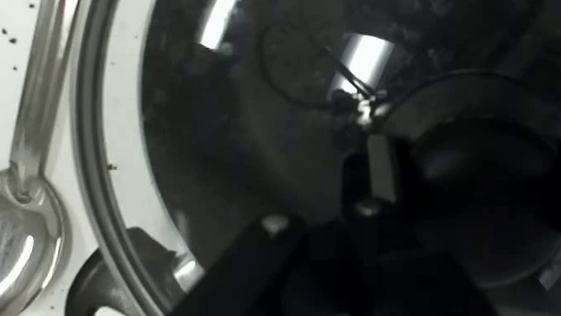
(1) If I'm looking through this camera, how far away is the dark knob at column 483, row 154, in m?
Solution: 0.146 m
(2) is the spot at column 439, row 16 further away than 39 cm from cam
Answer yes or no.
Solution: no
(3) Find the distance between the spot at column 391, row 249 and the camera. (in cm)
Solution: 11.2 cm
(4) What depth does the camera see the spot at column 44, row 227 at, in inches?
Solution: 15.3 in
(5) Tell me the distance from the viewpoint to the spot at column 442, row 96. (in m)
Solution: 0.162 m
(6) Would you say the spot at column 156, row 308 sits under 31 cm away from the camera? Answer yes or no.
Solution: yes
